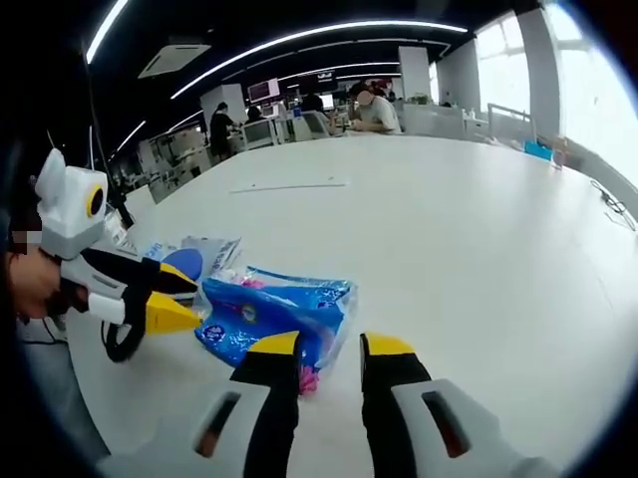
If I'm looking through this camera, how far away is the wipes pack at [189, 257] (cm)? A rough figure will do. ~26 cm
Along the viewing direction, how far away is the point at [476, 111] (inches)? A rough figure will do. ~109 in
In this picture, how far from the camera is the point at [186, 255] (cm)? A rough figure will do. ~27 cm
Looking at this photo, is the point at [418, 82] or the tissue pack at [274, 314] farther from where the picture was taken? The point at [418, 82]
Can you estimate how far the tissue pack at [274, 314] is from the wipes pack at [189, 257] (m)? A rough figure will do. ~0.19 m
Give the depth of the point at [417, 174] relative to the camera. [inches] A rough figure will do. ~16 in
